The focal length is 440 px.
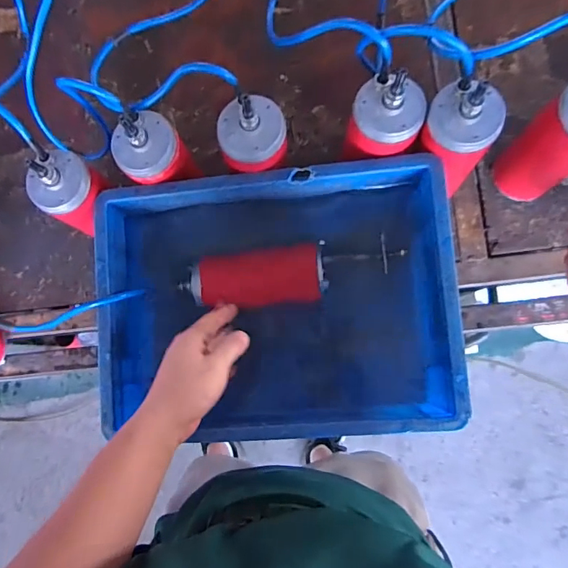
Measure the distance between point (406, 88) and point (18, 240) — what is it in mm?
591

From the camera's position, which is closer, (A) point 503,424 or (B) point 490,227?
(B) point 490,227

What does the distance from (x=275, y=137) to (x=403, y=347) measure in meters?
0.306

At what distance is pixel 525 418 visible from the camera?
1305mm

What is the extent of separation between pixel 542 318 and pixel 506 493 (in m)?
0.900

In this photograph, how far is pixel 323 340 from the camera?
0.606 m

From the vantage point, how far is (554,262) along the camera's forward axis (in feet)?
2.019

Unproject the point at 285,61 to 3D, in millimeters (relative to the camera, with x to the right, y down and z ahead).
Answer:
(-1, -325, 684)

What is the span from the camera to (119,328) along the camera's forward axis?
0.518 metres

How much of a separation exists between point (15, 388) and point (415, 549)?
58.38 inches

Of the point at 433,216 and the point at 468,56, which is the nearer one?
the point at 468,56

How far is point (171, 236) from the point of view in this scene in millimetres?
566

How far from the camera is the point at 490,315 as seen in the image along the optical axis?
23.88 inches

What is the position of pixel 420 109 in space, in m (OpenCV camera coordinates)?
(0.141, -0.180, 0.486)

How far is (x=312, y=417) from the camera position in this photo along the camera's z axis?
1.963 feet

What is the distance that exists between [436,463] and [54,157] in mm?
1266

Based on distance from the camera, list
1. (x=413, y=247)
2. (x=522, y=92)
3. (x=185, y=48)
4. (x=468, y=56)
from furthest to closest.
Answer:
(x=185, y=48), (x=522, y=92), (x=413, y=247), (x=468, y=56)

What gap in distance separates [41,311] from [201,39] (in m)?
0.486

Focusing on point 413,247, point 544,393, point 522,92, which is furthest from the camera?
point 544,393

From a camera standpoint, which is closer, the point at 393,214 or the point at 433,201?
the point at 433,201

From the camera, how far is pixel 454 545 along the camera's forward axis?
126.4 centimetres

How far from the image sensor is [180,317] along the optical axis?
58.6cm

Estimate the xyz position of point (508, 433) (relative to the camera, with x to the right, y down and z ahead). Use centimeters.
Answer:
(65.0, 44.1, 130.1)
